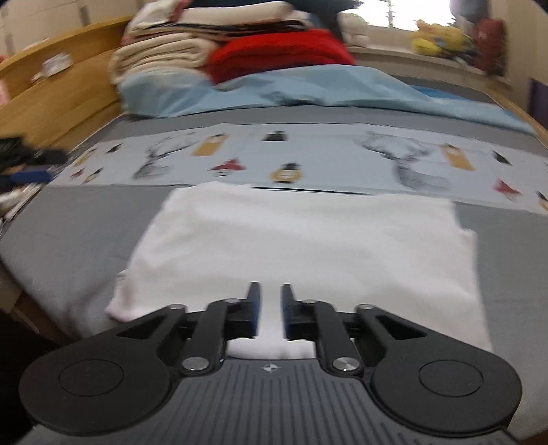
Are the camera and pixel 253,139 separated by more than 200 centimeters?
No
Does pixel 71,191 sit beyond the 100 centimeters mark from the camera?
No
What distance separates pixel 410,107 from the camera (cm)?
I'd estimate 68.5 centimeters.
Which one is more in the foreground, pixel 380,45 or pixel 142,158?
The closer one is pixel 142,158.
